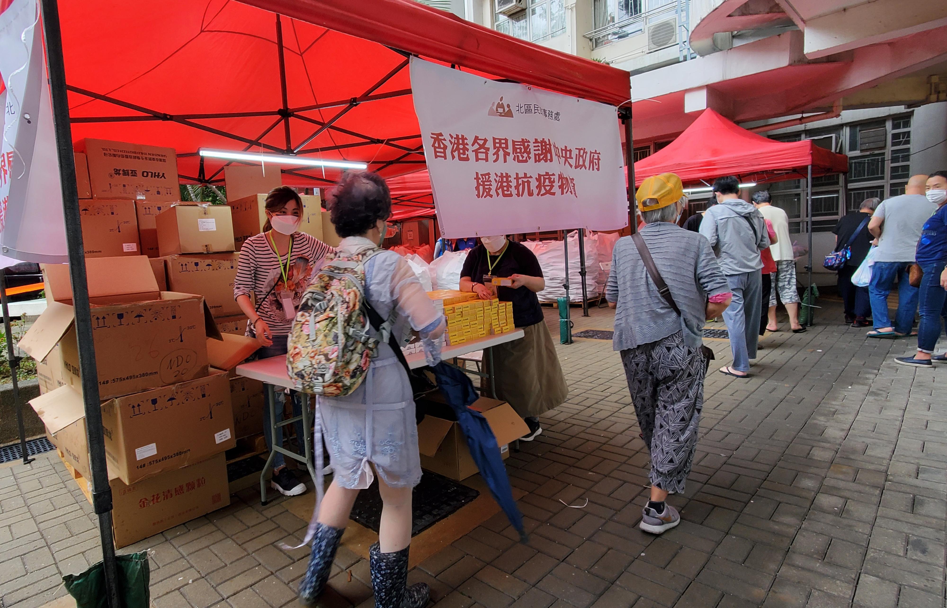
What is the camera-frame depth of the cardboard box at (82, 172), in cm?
378.1
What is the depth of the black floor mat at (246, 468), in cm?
366.9
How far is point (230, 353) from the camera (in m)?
3.21
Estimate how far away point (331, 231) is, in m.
4.97
